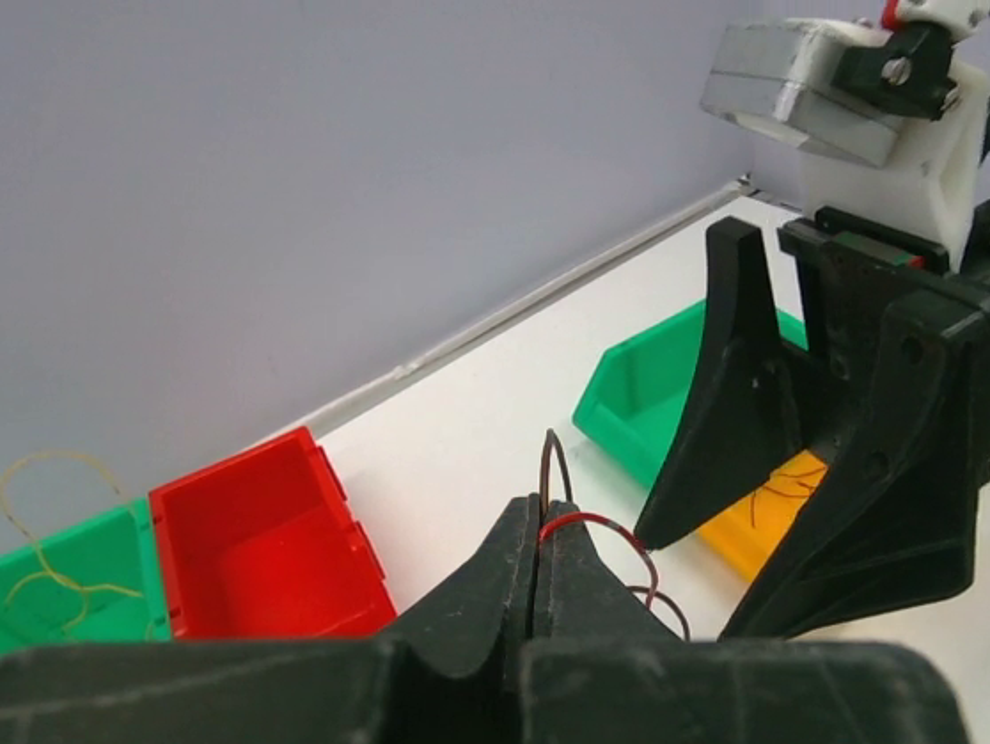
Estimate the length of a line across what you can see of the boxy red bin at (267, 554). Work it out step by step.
True size ≈ 12.1 cm
Edge pixels: (166, 599), (356, 523)
Size in the image = √((356 - 166)² + (599 - 523)²) = 205 px
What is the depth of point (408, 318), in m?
0.695
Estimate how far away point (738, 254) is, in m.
0.221
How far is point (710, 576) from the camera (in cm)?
48.3
